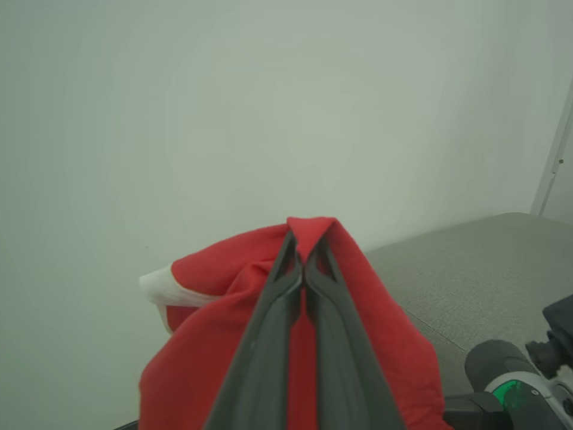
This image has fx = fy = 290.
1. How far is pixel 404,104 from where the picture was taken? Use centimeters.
70.1cm.
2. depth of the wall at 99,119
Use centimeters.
40.9cm.
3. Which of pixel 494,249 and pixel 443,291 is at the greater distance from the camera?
Pixel 494,249.
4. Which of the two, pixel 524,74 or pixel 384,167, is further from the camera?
Pixel 524,74.
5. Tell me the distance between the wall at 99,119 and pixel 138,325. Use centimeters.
35.7cm.
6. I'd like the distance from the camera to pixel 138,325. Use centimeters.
53.5cm.
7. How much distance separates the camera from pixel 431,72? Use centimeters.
70.8cm.
